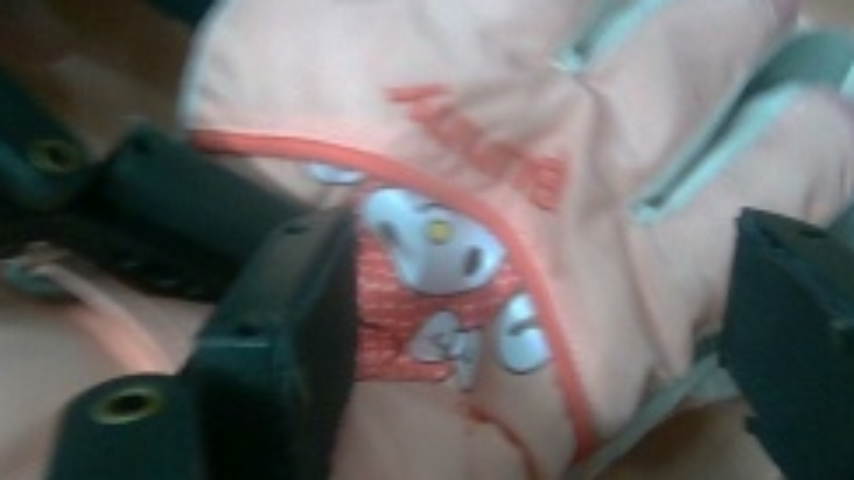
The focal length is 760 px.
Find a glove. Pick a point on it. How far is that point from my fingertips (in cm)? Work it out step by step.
Where the fingertips would meet: pixel (528, 278), depth ≈ 11.2 cm
Glove: pixel (547, 110), depth ≈ 11.9 cm
Ahead = object depth - fingertip depth = 11.9 - 11.2 = 0.7 cm
Right of the fingertips ≈ 0.4 cm
Down from the fingertips ≈ -2.6 cm
Distance = √(ahead² + right² + down²) = √(0.7² + 0.4² + (-2.6)²) = 2.7 cm
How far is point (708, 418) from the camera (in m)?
0.18
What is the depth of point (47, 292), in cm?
9.8
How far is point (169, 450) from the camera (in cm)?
5.9
